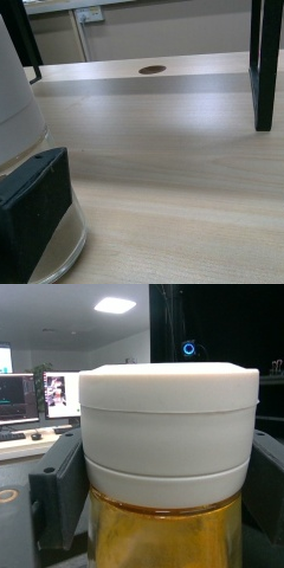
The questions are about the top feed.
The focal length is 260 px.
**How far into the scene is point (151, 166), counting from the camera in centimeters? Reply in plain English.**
Relative to the camera, point (151, 166) sits at a depth of 28.5cm.

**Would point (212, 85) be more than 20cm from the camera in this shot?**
yes

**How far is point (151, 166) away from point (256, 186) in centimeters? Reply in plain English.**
As the crow flies, point (151, 166) to point (256, 186) is 11.0cm.

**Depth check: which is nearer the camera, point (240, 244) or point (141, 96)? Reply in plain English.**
From the camera's viewpoint, the closer of point (240, 244) and point (141, 96) is point (240, 244).

